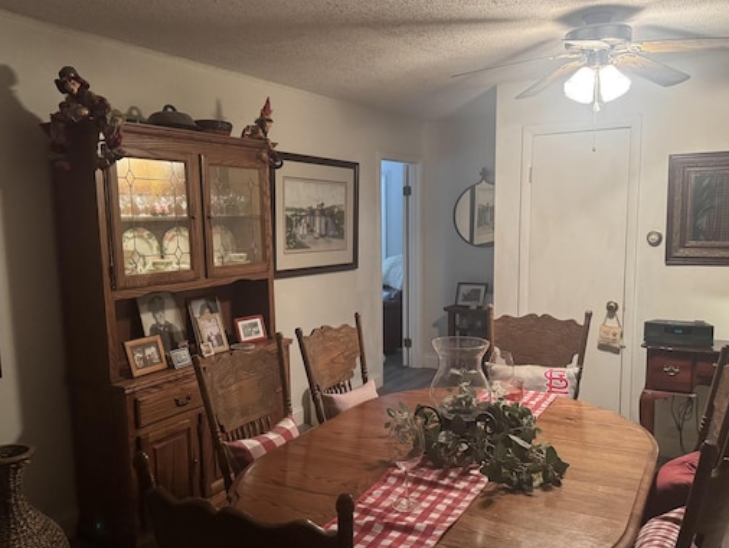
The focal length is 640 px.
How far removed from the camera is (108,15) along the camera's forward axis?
264 cm

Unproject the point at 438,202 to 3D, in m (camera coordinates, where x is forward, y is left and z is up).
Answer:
(5.87, -0.68, 0.65)

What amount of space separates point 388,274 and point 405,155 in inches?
69.1

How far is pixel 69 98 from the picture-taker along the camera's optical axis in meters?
2.58

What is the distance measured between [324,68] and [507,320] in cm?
175

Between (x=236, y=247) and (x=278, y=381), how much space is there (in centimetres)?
120

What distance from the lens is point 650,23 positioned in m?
2.88

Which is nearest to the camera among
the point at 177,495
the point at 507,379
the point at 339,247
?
the point at 507,379

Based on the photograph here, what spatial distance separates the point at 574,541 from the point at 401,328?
5.07 m

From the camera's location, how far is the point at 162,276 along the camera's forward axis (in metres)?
2.90

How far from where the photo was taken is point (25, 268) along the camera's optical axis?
2.70m

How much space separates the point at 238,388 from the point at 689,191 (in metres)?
2.83

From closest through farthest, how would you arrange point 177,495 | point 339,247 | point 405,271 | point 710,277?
point 177,495 < point 710,277 < point 339,247 < point 405,271

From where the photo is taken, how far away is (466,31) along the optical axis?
9.66 feet

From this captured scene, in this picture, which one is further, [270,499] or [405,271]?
[405,271]

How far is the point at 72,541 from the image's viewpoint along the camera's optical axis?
286cm

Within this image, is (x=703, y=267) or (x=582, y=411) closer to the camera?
(x=582, y=411)

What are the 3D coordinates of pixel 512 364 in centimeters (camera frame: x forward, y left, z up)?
(283, -66, -40)

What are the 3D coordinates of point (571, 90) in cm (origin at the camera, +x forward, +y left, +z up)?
(290, -93, 82)

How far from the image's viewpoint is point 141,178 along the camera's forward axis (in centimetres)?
284

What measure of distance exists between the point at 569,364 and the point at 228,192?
1901 mm

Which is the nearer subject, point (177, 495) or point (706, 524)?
point (706, 524)

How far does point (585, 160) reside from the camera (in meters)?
3.92
